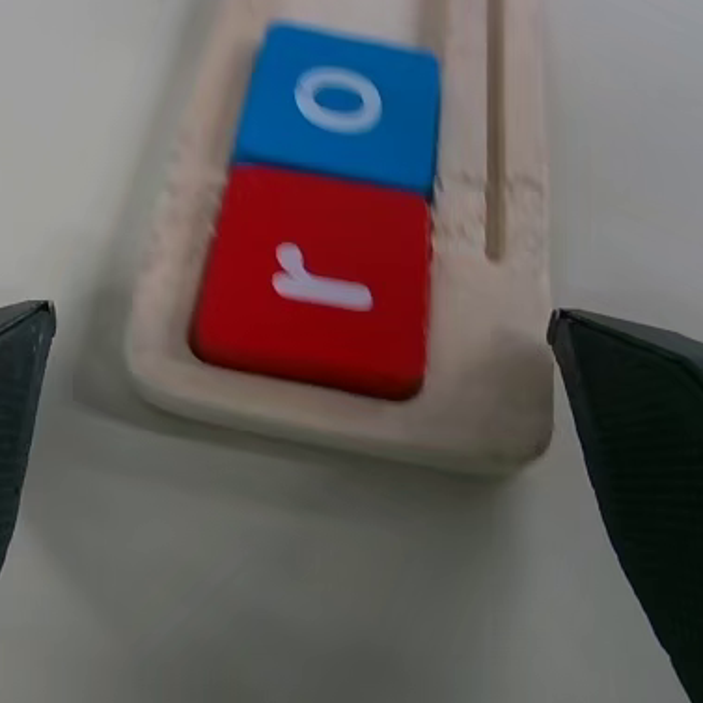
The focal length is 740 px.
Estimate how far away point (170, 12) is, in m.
0.15
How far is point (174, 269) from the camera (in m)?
0.10
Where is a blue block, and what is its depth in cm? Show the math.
Position in the image: (336, 105)
Endpoints: (248, 90), (437, 124)
Size in pixels = sqrt((437 - 248)^2 + (124 - 90)^2) = 192 px
Physical size ≈ 2.9 cm
Depth = focal length * physical size / size in pixels = 740 * 2.9 / 192 = 11.2 cm
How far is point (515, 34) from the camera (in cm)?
13.5
